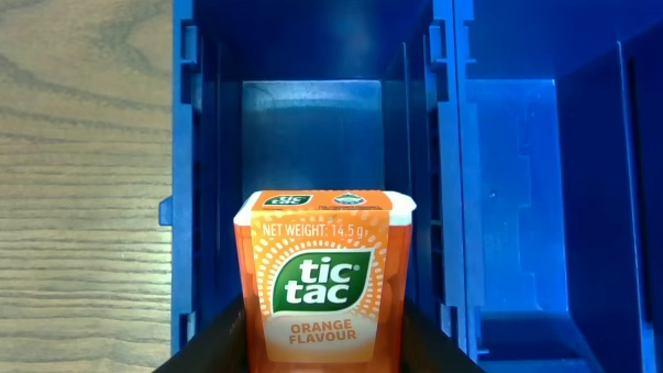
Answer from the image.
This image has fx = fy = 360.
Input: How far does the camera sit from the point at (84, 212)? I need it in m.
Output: Roughly 0.198 metres.
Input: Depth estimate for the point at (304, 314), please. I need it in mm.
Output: I'd estimate 77 millimetres.
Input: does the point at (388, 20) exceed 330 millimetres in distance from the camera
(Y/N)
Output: N
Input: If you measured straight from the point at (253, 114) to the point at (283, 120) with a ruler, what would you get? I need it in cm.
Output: ~1.7 centimetres
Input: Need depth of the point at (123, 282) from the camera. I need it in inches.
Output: Close to 7.7 inches.
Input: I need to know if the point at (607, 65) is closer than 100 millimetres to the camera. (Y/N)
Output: N
